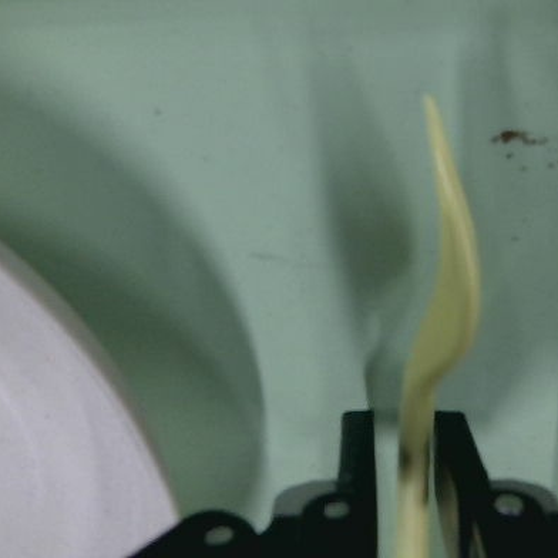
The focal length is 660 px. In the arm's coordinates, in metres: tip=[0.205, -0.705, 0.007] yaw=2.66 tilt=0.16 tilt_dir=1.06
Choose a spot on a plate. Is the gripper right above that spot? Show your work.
Plate: pixel (24, 457)
Where the gripper would land: (404, 456)
Offset right in the image ≈ -0.093 m
Offset up in the image ≈ 0.001 m
Image right, in the arm's axes = (cos(yaw), sin(yaw)) = (cos(2.66), sin(2.66)) = (-0.886, 0.463)
Image up, in the arm's axes = (-sin(yaw), cos(yaw)) = (-0.463, -0.886)
Move = offset right × image right + offset up × image up = -0.093 × (-0.886, 0.463) + 0.001 × (-0.463, -0.886) = (0.082, -0.044) m
New position = tip + move = (0.205, -0.705) + (0.082, -0.044) = (0.287, -0.749) m
Length of the move = √(0.082² + (-0.044)²) = 0.093 m
Lined up (within 0.02 m)? 0.093 ≥ 0.02, so no
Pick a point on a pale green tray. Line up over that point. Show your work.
Pale green tray: pixel (188, 137)
Where the gripper would land: (404, 456)
Offset right in the image ≈ -0.045 m
Offset up in the image ≈ 0.079 m
Image right, in the arm's axes = (cos(yaw), sin(yaw)) = (cos(2.66), sin(2.66)) = (-0.886, 0.463)
Image up, in the arm's axes = (-sin(yaw), cos(yaw)) = (-0.463, -0.886)
Move = offset right × image right + offset up × image up = -0.045 × (-0.886, 0.463) + 0.079 × (-0.463, -0.886) = (0.003, -0.091) m
New position = tip + move = (0.205, -0.705) + (0.003, -0.091) = (0.208, -0.796) m
Length of the move = √(0.003² + (-0.091)²) = 0.091 m
Lined up before the move (within 0.02 m)? 0.091 ≥ 0.02, so no
